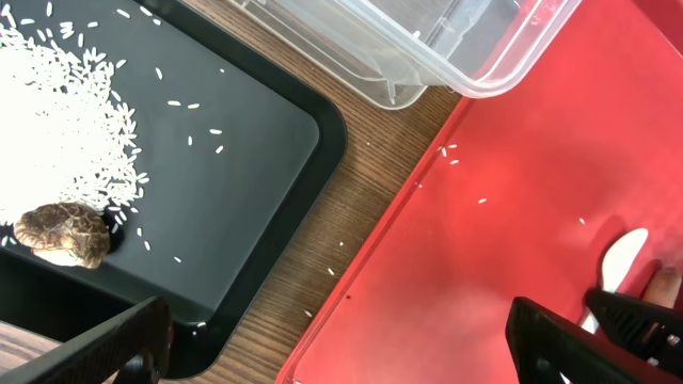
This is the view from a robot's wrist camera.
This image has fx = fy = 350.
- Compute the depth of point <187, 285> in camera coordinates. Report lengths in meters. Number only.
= 0.231
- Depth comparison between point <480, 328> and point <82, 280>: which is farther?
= point <480, 328>
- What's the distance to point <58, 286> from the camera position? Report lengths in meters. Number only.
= 0.208
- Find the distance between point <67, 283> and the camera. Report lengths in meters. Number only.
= 0.213
